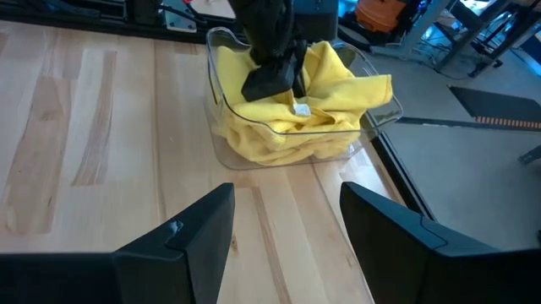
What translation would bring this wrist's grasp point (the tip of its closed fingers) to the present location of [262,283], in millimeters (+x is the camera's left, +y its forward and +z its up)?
(17, 177, -121)

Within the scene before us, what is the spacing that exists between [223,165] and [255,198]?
2.40 inches

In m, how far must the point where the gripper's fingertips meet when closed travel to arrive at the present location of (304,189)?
0.272

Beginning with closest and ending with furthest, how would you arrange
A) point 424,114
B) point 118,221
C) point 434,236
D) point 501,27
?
point 434,236
point 118,221
point 424,114
point 501,27

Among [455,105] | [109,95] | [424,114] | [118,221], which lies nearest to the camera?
[118,221]

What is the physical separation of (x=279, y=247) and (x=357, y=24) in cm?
296.0

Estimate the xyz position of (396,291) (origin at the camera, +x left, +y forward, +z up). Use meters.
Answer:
(-0.034, 0.072, -0.038)

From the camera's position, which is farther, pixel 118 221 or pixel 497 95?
pixel 497 95

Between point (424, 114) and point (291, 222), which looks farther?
point (424, 114)

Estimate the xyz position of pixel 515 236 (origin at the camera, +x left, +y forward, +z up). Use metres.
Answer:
(-1.550, 1.716, -0.548)

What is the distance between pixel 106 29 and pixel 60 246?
13.49 inches

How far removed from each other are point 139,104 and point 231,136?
0.468 ft

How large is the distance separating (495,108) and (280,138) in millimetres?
3362

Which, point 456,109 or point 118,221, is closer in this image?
point 118,221

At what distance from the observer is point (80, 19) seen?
417 mm

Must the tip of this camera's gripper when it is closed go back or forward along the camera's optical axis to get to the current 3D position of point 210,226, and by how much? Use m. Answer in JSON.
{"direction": "back", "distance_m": 0.039}

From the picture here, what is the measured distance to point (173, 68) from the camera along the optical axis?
0.439 meters

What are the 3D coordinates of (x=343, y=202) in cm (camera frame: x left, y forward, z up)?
(-2.9, 10.5, -2.0)

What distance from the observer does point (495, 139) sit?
238.5 cm

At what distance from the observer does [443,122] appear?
228.1cm

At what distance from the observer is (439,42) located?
3.049 meters

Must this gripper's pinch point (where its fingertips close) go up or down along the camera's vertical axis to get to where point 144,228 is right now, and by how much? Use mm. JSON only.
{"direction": "down", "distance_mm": 63}

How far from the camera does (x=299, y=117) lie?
12.72 inches

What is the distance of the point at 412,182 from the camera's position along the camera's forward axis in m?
0.430

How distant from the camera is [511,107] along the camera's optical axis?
2877mm

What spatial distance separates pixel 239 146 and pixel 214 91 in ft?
0.237

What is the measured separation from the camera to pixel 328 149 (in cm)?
38.5
